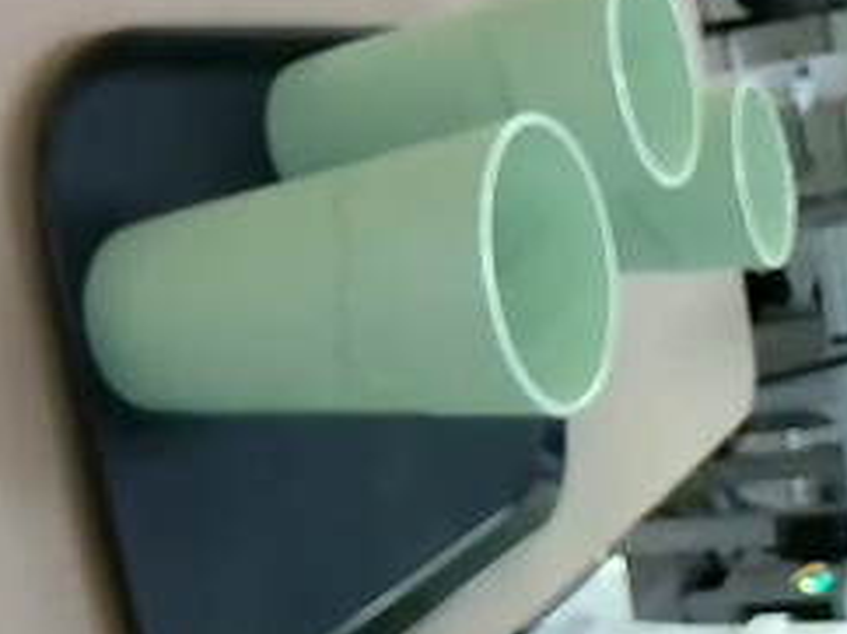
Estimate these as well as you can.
Query: Compute the real length of the cups. Use centimeters. Leave out the unit.
Result: 17.1
Query: What depth does the camera see the cups at? Use centimeters. Leave out the unit.
Result: 34.4
Query: 20cm wide hole, the cups pass or not
(yes/no)
Result: Yes
